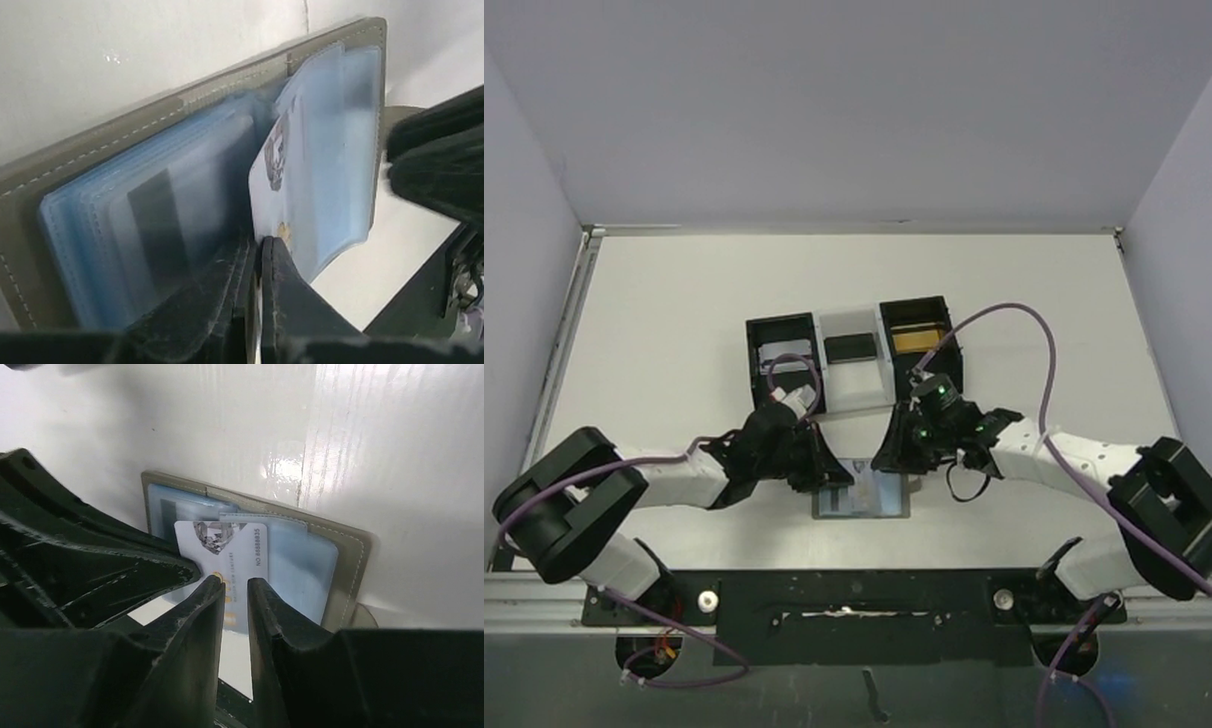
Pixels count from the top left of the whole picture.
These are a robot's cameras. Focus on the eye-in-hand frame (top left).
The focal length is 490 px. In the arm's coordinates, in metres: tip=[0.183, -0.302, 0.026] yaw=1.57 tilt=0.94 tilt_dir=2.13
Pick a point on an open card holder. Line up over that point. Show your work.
Open card holder: pixel (9, 221)
Going straight down, the gripper lands at: (217, 219)
Offset right in the picture: about -0.062 m
Offset up in the picture: about 0.027 m
Picture right, in the arm's axes = (cos(yaw), sin(yaw)) = (cos(1.57), sin(1.57)) = (0.001, 1.000)
Picture up, in the arm's axes = (-sin(yaw), cos(yaw)) = (-1.000, 0.001)
Move = offset right * picture right + offset up * picture up = -0.062 * (0.001, 1.000) + 0.027 * (-1.000, 0.001) = (-0.027, -0.062) m
Goal = tip + move = (0.183, -0.302) + (-0.027, -0.062) = (0.156, -0.364) m
Distance to move = sqrt((-0.027)^2 + (-0.062)^2) = 0.068 m
Lined up before moving (within 0.02 m)? 0.068 >= 0.02, so no
